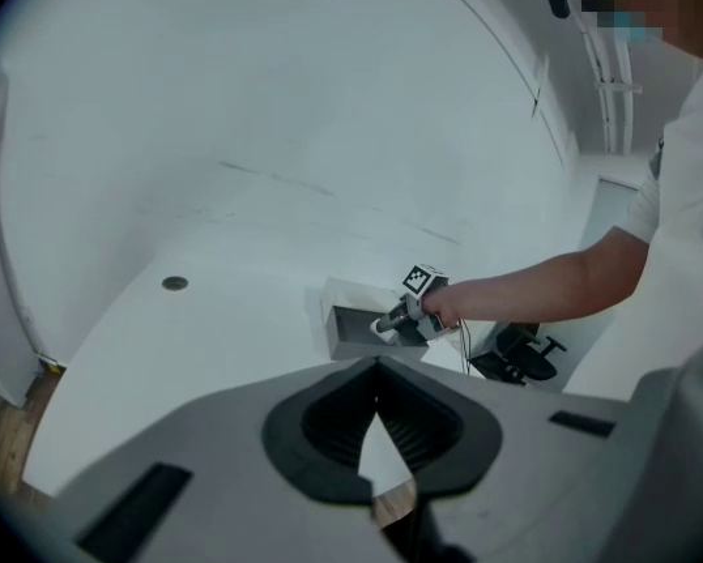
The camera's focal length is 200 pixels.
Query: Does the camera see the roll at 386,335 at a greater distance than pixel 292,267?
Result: nope
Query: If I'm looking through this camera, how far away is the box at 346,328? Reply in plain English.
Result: In camera coordinates, the box at 346,328 has a depth of 0.412 m.
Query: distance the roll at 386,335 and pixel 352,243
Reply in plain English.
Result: The Euclidean distance from the roll at 386,335 to pixel 352,243 measures 0.346 m.
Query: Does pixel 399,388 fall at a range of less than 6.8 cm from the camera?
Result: nope
